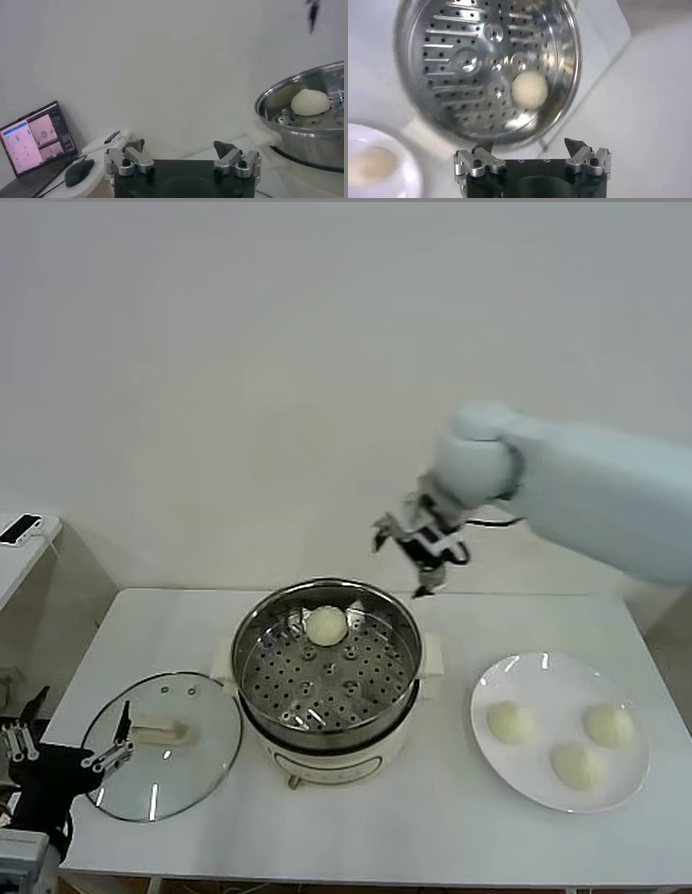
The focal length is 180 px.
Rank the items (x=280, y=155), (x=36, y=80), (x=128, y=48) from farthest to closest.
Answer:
(x=36, y=80) > (x=128, y=48) > (x=280, y=155)

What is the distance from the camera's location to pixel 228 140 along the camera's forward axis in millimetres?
722

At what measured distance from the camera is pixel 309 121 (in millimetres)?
392

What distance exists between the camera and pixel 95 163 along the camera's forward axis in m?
0.587

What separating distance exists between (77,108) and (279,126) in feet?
2.508

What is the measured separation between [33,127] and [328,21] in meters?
1.212

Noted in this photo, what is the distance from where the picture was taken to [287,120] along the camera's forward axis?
42.2 centimetres

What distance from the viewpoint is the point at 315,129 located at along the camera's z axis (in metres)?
0.255

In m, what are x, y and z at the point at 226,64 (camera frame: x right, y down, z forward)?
(0.196, -0.128, 0.650)

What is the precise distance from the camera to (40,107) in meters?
0.796

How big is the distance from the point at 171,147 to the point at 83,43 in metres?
0.555

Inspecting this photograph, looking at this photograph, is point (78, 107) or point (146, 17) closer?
point (146, 17)

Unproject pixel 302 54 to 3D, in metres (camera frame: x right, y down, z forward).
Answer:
(0.446, -0.154, 0.600)

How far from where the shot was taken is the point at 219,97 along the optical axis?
0.685m

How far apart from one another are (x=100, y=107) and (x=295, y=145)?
697 mm

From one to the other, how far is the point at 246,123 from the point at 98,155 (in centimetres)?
57.7

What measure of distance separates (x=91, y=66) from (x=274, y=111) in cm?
67.0

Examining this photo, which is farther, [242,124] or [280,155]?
[242,124]

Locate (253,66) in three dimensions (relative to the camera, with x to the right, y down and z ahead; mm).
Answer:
(292, -120, 638)

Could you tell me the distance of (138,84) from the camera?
0.712 metres

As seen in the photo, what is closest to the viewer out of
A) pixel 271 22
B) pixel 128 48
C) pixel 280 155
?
pixel 280 155

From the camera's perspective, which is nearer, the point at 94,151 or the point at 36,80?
the point at 94,151

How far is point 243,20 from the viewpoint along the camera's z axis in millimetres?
601
